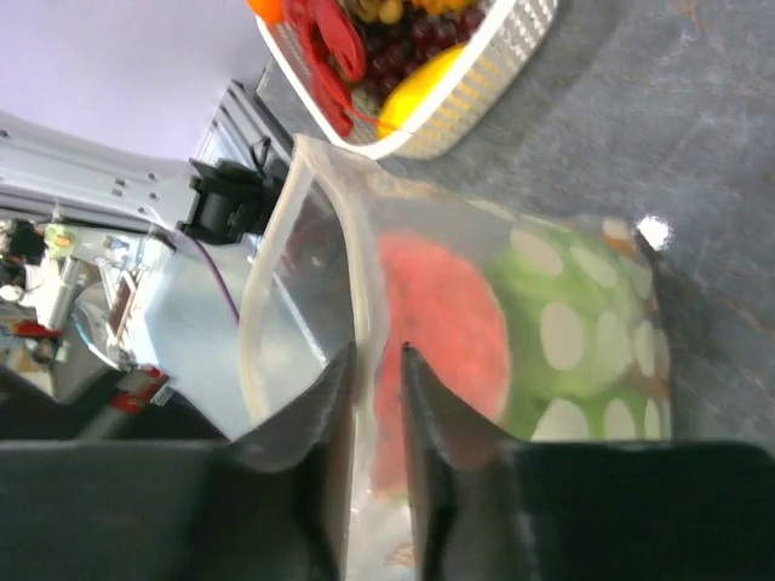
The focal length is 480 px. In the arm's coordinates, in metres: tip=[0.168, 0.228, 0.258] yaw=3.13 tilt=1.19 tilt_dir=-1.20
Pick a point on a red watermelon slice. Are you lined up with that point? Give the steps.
Red watermelon slice: at (442, 327)
Spot straight below the gripper: (381, 357)
Offset right in the picture ≈ -0.002 m
Offset up in the picture ≈ 0.013 m
Picture right, in the arm's axes = (cos(yaw), sin(yaw)) = (cos(3.13), sin(3.13)) = (-1.000, 0.012)
Picture up, in the arm's axes = (-sin(yaw), cos(yaw)) = (-0.012, -1.000)
Move = offset right * picture right + offset up * picture up = -0.002 * (-1.000, 0.012) + 0.013 * (-0.012, -1.000) = (0.002, -0.013) m
Goal = tip + move = (0.168, 0.228) + (0.002, -0.013) = (0.170, 0.215) m
Distance to move = sqrt(0.002^2 + (-0.013)^2) = 0.013 m
Lined up (within 0.02 m)? 0.013 < 0.02, so yes
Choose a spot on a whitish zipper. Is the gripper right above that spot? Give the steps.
Whitish zipper: at (363, 272)
Spot straight below the gripper: (381, 357)
Offset right in the picture ≈ -0.004 m
Offset up in the picture ≈ 0.028 m
Picture right, in the arm's axes = (cos(yaw), sin(yaw)) = (cos(3.13), sin(3.13)) = (-1.000, 0.012)
Picture up, in the arm's axes = (-sin(yaw), cos(yaw)) = (-0.012, -1.000)
Move = offset right * picture right + offset up * picture up = -0.004 * (-1.000, 0.012) + 0.028 * (-0.012, -1.000) = (0.004, -0.028) m
Goal = tip + move = (0.168, 0.228) + (0.004, -0.028) = (0.172, 0.200) m
Distance to move = sqrt(0.004^2 + (-0.028)^2) = 0.028 m
Lined up (within 0.02 m)? 0.028 >= 0.02, so no
